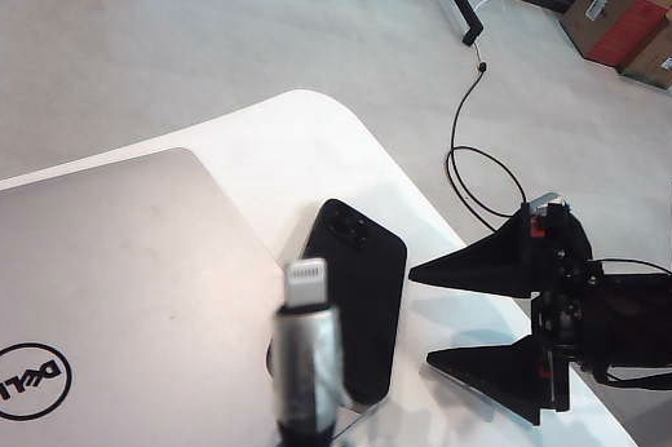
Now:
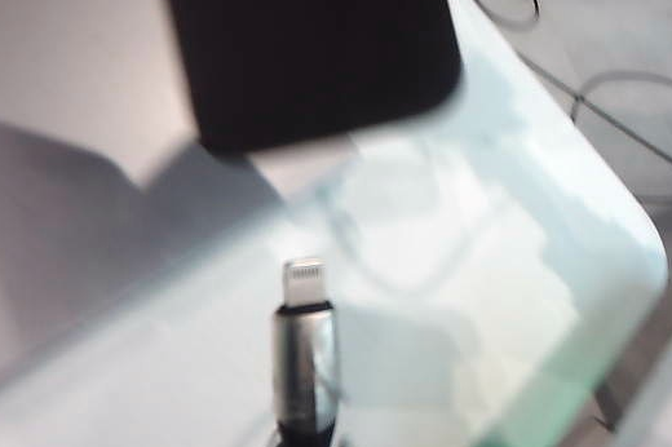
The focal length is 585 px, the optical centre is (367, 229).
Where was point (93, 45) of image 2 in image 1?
[167, 322]
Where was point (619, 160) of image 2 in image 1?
hidden
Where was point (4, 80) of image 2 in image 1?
[98, 358]
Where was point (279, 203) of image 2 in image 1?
out of view
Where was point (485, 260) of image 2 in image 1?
out of view
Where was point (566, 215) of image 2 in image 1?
[560, 444]
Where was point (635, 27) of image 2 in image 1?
[617, 218]
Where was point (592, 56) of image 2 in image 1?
hidden
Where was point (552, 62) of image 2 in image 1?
hidden
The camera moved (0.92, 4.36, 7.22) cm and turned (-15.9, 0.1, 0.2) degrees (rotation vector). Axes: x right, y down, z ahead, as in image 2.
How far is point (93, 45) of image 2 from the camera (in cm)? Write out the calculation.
Match in image 1: (167, 322)
Lens distortion: small
Without the rotation = (167, 322) rotated by (15.9, -0.1, -0.2) degrees = (167, 159)
Disparity in y = 159 − 45 = 114 px
Pixels from centre = 159 − 229 = -70 px
Depth = (focal length × move down − pixels from centre × move ahead) ÷ disparity = (585 × 4.36 − (-70) × 7.22) ÷ 114 = (2550.6 − (-505.4)) ÷ 114 = 3056 ÷ 114 = 26.8 cm
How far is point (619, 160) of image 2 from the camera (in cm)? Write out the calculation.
Match in image 1: hidden, so can't triangulate
Depth ≈ 156.5 cm
